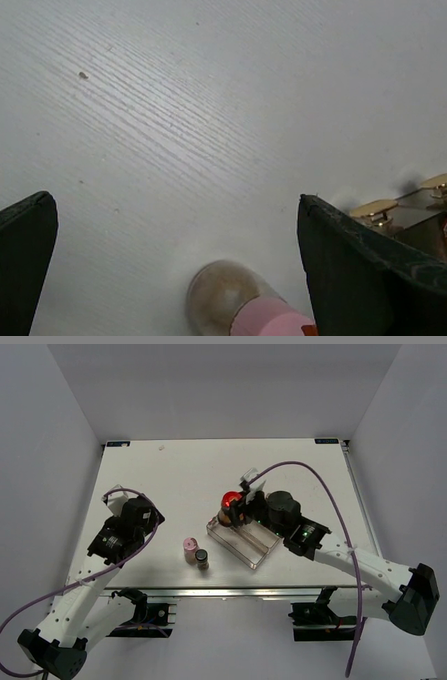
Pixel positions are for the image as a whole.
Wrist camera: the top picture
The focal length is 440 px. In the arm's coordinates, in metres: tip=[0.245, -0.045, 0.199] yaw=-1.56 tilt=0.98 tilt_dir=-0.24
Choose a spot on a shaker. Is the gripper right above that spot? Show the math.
Shaker: pixel (271, 332)
Where the gripper would land: (97, 186)
Gap right in the picture ≈ 0.086 m
Gap up in the picture ≈ -0.083 m
Picture right, in the arm's axes = (cos(yaw), sin(yaw)) = (cos(-1.56), sin(-1.56)) = (0.011, -1.000)
Picture up, in the arm's axes = (-sin(yaw), cos(yaw)) = (1.000, 0.011)
Move = gap right × picture right + gap up × picture up = 0.086 × (0.011, -1.000) + (-0.083) × (1.000, 0.011) = (-0.082, -0.087) m
Target = tip + move = (0.245, -0.045) + (-0.082, -0.087) = (0.163, -0.132) m
Distance to move = √((-0.082)² + (-0.087)²) = 0.120 m
Lined up (within 0.02 m)? 0.120 ≥ 0.02, so no
